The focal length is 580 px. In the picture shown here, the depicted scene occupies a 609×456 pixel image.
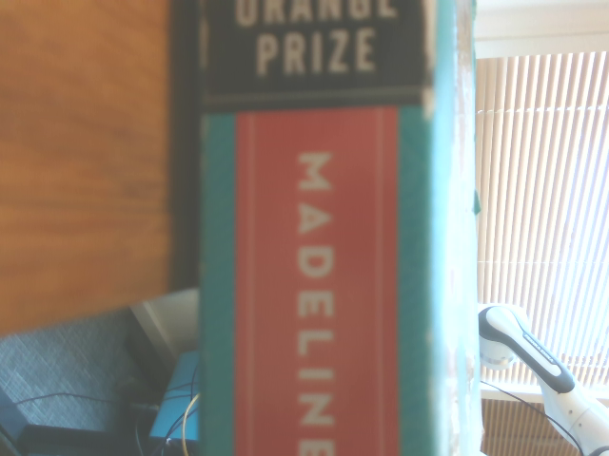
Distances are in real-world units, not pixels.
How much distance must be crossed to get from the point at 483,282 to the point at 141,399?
1284 millimetres

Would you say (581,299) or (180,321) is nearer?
(581,299)

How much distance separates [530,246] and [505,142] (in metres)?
0.312

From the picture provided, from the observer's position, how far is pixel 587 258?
136.5cm

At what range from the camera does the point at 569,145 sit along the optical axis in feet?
3.813

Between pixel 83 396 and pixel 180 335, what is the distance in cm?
38.9

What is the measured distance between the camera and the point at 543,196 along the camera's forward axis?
1257 mm

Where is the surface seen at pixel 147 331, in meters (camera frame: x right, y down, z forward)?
(-0.556, 0.382, 2.037)

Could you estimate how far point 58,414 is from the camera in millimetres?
1646

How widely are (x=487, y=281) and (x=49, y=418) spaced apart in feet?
4.074

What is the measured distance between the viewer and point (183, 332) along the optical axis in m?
2.035

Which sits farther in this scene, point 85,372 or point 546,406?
point 85,372

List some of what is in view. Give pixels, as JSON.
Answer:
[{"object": "thick paperback", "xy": [316, 275]}]

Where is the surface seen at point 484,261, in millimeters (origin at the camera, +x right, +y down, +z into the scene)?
(436, 96, 1417)

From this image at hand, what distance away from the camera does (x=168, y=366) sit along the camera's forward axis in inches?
84.67

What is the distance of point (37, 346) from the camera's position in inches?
61.68

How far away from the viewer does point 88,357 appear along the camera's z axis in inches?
70.03

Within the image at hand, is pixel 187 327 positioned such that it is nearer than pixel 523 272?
No
